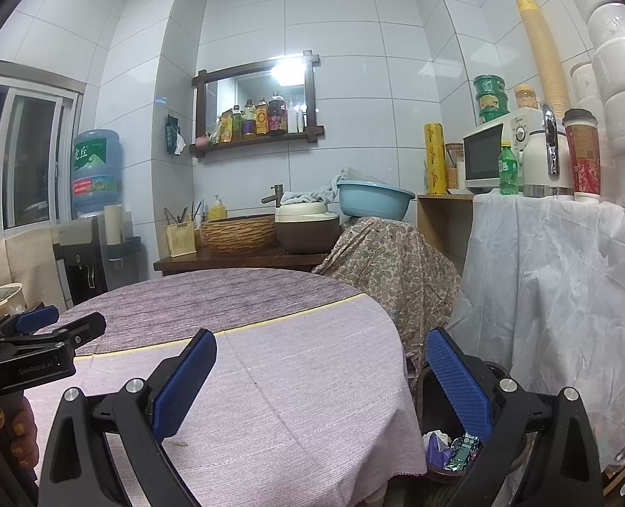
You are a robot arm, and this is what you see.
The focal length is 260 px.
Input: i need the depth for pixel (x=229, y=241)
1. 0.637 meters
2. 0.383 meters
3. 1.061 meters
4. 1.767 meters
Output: 3. 1.061 meters
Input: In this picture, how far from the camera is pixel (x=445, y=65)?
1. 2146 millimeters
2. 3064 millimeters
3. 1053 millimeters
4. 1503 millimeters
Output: 3. 1053 millimeters
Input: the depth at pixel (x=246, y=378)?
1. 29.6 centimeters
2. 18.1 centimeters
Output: 1. 29.6 centimeters
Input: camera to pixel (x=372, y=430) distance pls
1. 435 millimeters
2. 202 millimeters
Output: 2. 202 millimeters
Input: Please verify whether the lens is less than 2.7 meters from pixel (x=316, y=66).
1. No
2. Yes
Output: 2. Yes
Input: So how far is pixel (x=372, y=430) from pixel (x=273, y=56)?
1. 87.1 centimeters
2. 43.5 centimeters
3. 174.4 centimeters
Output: 3. 174.4 centimeters
